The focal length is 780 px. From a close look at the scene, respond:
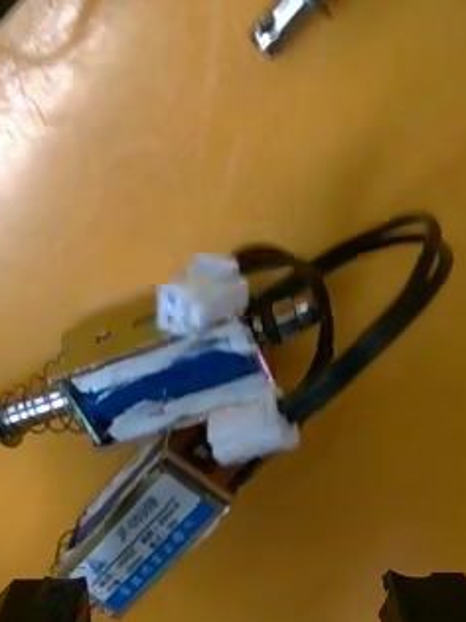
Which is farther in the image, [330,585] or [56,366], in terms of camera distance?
[330,585]

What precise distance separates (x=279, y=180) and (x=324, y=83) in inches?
0.62

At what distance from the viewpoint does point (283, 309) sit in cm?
11.3

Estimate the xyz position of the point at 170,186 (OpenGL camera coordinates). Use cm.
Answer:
(-0.9, 1.9, -11.8)

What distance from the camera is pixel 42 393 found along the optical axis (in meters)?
0.120

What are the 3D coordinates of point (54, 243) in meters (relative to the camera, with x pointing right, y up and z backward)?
(-0.028, 0.011, -0.122)

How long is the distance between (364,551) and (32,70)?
0.096 metres

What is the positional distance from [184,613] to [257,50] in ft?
0.324

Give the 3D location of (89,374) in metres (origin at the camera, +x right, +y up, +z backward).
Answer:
(-0.020, -0.009, -0.112)

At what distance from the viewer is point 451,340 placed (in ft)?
0.401

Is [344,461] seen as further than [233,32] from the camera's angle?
Yes

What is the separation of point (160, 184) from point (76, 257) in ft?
0.060

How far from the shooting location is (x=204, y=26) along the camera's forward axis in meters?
0.109

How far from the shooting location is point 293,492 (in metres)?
0.134

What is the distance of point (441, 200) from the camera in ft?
0.376

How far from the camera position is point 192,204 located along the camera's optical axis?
0.118 metres

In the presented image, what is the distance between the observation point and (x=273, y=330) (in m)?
0.113

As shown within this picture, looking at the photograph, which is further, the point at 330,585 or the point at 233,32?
the point at 330,585

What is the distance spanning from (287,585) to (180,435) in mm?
39

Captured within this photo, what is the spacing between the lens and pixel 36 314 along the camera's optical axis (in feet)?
0.416

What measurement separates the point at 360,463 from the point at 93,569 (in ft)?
0.149
